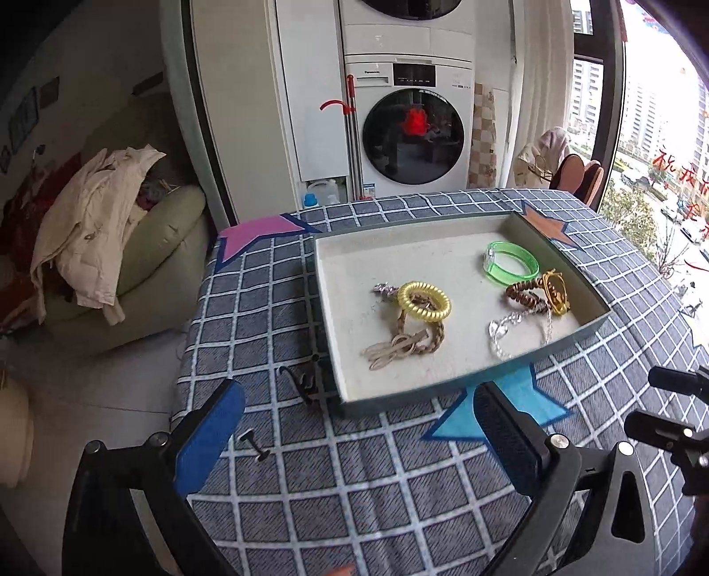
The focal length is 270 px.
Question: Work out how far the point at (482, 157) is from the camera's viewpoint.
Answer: 121.0 cm

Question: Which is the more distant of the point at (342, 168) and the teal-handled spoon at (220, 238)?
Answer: Not in view

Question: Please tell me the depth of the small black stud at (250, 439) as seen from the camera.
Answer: 19.0 cm

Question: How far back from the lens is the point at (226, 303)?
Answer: 30.0 cm

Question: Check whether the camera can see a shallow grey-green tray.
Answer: Yes

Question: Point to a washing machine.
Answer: (411, 129)

